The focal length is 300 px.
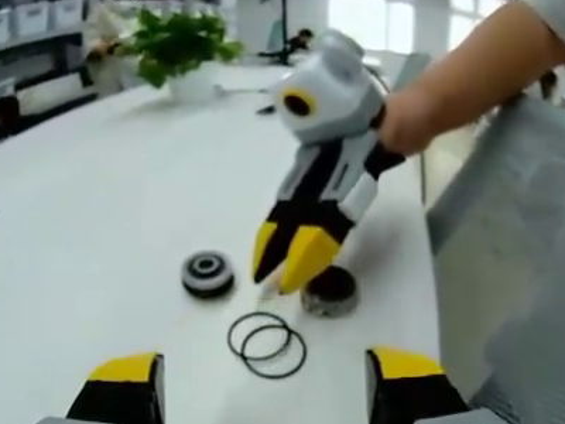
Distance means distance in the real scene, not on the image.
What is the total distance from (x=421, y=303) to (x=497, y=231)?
0.356 ft

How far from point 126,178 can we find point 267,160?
0.216 meters

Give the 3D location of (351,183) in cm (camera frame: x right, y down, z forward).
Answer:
(4.7, -2.0, 20.2)

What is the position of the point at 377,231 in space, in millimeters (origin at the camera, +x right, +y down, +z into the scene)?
(101, 20, 308)

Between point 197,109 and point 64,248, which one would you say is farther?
point 197,109

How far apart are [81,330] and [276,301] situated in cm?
15.8

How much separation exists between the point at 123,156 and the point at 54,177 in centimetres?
13.7

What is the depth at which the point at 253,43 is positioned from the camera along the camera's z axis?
4.047 metres

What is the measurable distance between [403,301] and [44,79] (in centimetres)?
292.8

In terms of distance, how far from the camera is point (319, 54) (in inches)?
7.97

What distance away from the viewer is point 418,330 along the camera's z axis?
20.1 centimetres

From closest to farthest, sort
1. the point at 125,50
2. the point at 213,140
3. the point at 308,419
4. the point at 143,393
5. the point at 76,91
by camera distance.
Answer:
the point at 143,393, the point at 308,419, the point at 213,140, the point at 125,50, the point at 76,91

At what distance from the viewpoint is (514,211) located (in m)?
0.218

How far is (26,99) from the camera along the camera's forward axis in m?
1.538

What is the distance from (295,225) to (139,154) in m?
0.376

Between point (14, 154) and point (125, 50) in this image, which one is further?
point (125, 50)

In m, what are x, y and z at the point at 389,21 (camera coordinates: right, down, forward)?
(1.657, -2.848, 3.677)

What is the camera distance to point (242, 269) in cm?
25.4

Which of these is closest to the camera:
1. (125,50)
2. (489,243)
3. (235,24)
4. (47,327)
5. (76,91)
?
(47,327)

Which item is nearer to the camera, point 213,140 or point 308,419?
point 308,419

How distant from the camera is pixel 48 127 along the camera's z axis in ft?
2.433

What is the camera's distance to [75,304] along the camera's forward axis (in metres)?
0.202

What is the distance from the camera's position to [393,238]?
0.299m
